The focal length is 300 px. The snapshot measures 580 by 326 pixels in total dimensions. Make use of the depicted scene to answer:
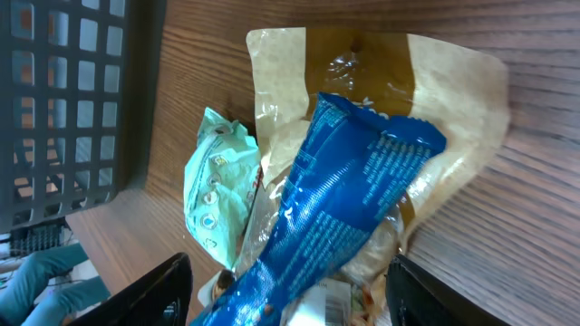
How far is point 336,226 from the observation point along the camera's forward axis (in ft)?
0.418

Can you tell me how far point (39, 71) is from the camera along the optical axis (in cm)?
24.7

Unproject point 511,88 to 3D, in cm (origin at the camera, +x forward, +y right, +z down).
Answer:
(13.9, 10.7, -3.5)

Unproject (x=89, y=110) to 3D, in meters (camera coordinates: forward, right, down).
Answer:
(0.290, -0.197, -0.051)

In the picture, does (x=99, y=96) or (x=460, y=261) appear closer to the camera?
(x=460, y=261)

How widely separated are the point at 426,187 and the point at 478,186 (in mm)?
35

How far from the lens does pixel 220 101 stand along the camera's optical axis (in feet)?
0.896

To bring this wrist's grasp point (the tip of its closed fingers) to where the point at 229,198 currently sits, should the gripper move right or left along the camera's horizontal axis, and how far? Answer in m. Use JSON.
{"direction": "left", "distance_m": 0.046}

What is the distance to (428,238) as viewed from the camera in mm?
167

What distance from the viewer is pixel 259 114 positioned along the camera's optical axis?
21.7 centimetres

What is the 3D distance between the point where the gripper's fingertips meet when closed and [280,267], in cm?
4.0

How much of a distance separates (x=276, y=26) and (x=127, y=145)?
22.9 cm

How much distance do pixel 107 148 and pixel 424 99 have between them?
12.44 inches

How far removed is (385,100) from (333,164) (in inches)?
2.37

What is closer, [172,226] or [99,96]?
[99,96]

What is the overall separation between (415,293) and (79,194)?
0.351 m

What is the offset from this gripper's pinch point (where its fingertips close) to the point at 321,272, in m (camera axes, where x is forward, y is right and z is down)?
(0.039, 0.016, 0.016)

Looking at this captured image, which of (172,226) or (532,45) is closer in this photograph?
(532,45)

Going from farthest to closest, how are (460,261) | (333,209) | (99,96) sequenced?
(99,96), (460,261), (333,209)

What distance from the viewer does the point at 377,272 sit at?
0.162 m

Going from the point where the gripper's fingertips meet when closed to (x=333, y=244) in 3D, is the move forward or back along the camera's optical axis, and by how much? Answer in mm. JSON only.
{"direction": "forward", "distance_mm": 35}

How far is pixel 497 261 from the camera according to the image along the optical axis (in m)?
0.147

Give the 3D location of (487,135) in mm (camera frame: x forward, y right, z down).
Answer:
(136, 93, -12)

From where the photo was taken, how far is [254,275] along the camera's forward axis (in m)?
0.139

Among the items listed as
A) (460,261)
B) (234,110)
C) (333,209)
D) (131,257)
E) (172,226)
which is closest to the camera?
(333,209)

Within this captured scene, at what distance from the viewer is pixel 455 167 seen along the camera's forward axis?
0.441ft

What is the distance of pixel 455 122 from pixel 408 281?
0.094 meters
